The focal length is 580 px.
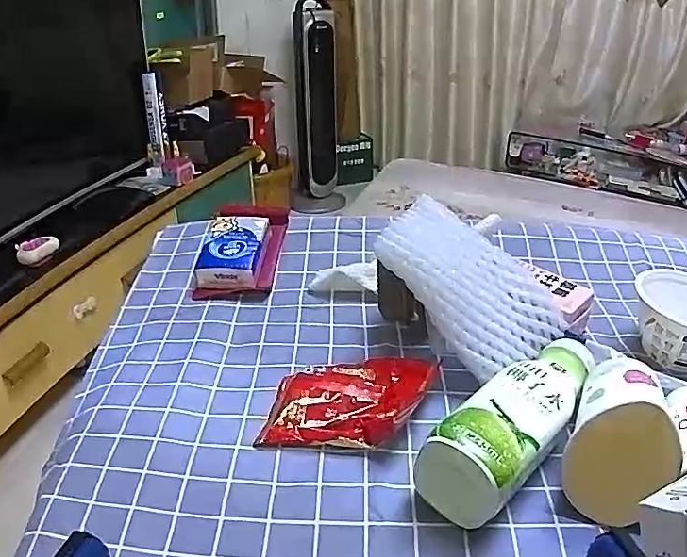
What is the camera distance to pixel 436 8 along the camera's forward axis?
2.650 metres

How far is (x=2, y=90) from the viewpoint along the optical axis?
1387 millimetres

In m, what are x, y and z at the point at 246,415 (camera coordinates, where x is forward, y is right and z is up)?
(0.358, -0.062, -0.086)

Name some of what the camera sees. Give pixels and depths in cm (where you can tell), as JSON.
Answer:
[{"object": "tipped paper cup", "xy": [624, 443], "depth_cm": 25.8}, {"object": "green-labelled bottle", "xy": [501, 434], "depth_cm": 27.2}, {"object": "white foam net sleeve", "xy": [473, 302]}, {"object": "red snack wrapper", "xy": [350, 405], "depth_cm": 34.8}]

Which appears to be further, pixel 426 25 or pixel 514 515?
pixel 426 25

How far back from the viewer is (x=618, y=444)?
26.0cm

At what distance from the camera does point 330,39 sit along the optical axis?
2350mm

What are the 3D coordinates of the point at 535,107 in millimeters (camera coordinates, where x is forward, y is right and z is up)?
(2744, 952, 888)

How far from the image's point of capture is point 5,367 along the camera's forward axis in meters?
1.215

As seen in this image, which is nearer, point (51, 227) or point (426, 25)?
point (51, 227)

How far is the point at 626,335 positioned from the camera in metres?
0.437

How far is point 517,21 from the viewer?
257.7 cm

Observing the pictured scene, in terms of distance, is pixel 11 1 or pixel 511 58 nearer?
pixel 11 1

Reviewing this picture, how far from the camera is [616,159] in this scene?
8.041 ft

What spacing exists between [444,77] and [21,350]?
91.56 inches

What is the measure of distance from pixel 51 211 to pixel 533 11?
229.9cm

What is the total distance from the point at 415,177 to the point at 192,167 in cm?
101.1

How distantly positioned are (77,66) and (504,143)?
2030 mm
